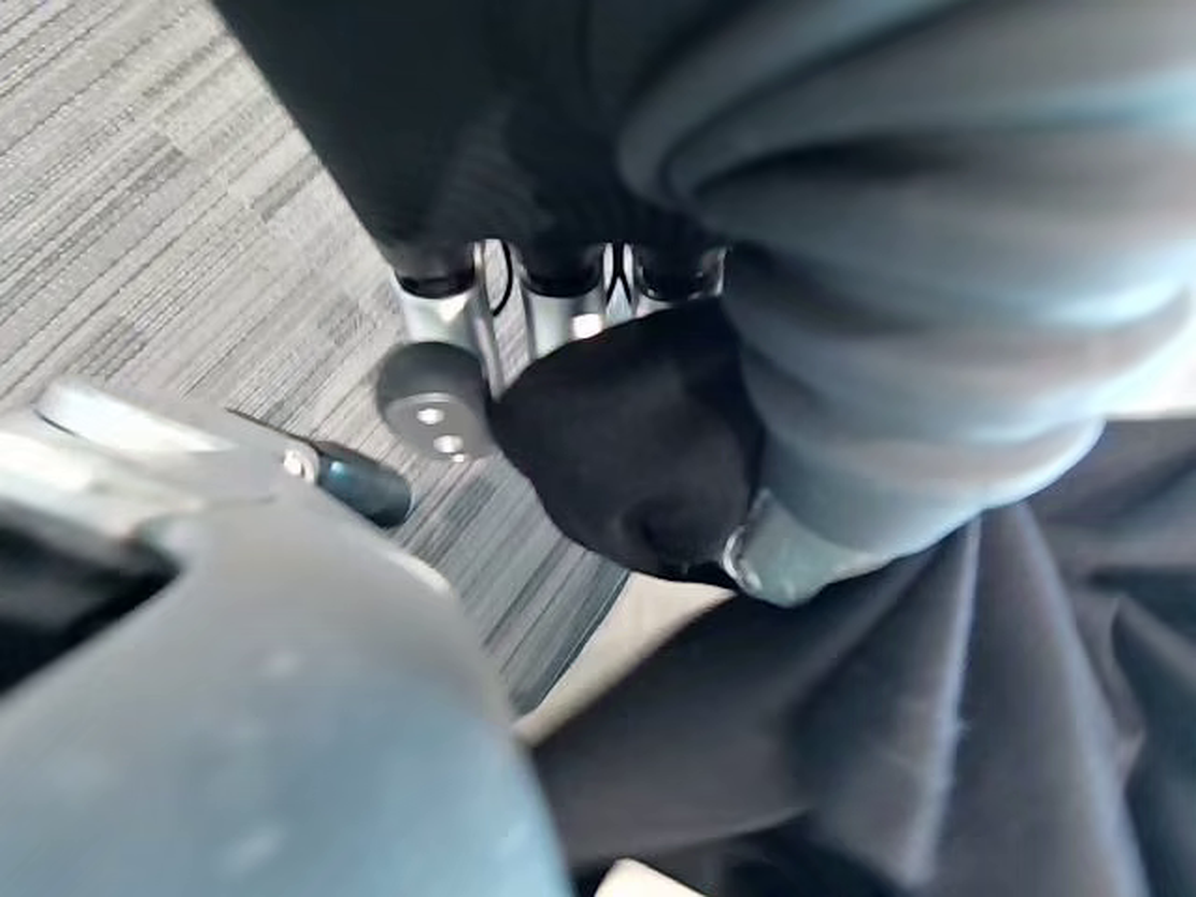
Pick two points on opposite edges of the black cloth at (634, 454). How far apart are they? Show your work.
Real span: about 5.1 cm
Edge pixels: (600, 334), (670, 580)
Apparent span = sqrt((670 - 600)^2 + (580 - 334)^2) = 256 px
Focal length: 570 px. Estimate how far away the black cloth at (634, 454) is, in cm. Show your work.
Distance = focal length * real span / apparent span = 570 * 5.1 / 256 = 11.4 cm
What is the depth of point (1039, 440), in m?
0.07
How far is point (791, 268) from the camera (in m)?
0.06
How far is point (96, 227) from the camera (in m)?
0.59
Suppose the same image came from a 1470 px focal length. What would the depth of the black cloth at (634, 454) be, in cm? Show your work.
Distance = focal length * real span / apparent span = 1470 * 5.1 / 256 = 29.3 cm
